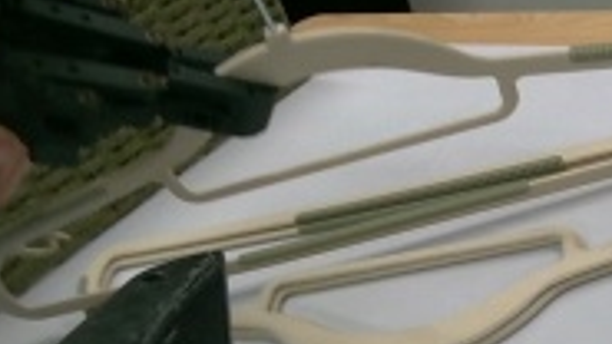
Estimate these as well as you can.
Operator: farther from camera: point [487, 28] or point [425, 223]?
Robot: Point [487, 28]
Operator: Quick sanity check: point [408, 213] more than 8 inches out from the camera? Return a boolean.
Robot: True
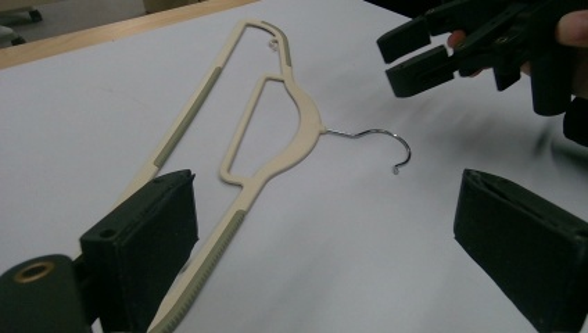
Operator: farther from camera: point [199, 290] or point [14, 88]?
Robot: Point [14, 88]
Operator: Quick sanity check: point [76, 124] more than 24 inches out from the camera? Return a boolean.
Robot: False
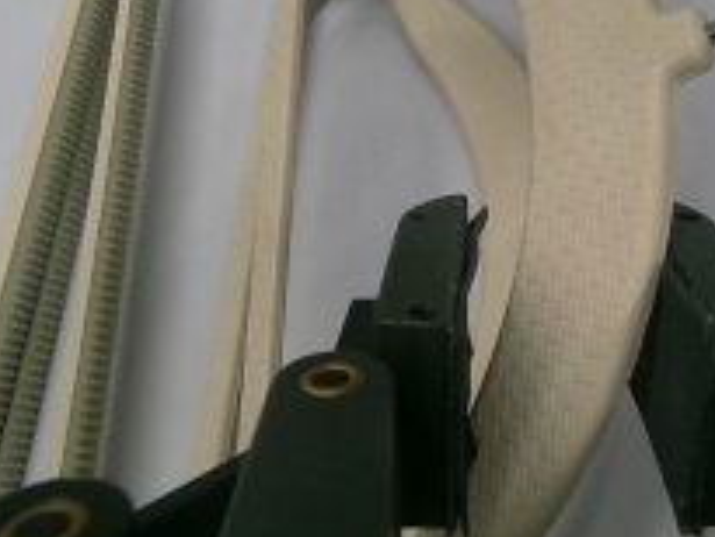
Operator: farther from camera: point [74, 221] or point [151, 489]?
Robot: Point [74, 221]
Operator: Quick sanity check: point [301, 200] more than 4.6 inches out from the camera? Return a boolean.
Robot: True
